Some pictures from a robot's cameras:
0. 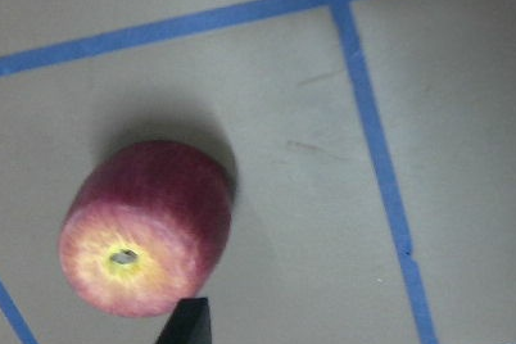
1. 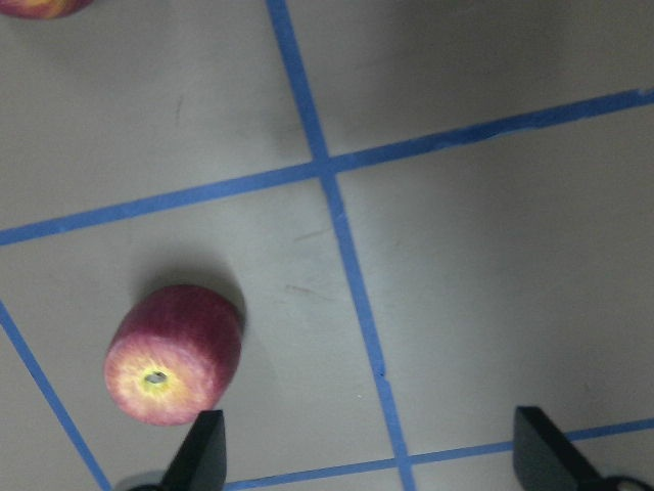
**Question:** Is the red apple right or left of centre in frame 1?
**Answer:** left

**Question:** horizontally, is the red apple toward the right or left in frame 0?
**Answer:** left

